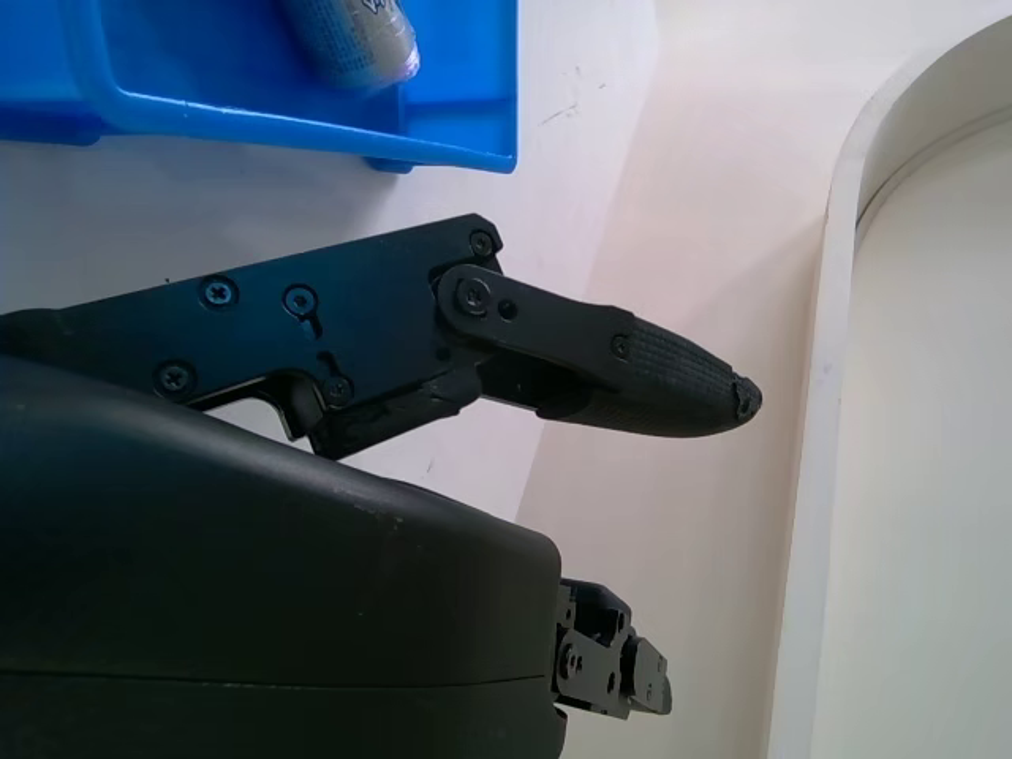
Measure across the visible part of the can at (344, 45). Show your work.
Actual size ≈ 4.9 cm
Edges: (301, 45), (416, 45)
Size in pixels = 416 - 301 = 115 px
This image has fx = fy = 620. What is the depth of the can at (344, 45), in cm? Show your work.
Distance = focal length × actual size / size in pixels = 620 × 4.9 / 115 = 26.4 cm
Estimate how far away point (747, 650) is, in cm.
76.6
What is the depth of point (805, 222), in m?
0.958
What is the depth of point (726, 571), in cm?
81.1
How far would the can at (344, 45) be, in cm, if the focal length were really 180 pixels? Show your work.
Distance = focal length × actual size / size in pixels = 180 × 4.9 / 115 = 7.7 cm
